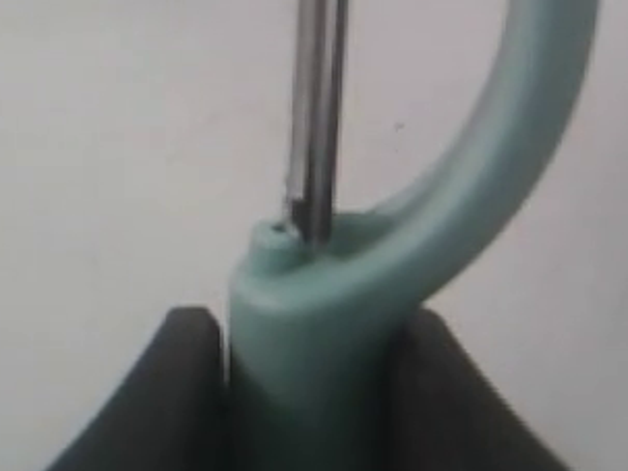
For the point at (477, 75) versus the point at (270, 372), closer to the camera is the point at (270, 372).
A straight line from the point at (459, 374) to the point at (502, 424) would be 10mm long.
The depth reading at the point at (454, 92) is 210mm.
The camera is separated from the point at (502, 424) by 90mm.
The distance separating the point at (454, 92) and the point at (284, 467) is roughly 137mm.
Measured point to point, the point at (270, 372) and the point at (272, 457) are 15mm apart.
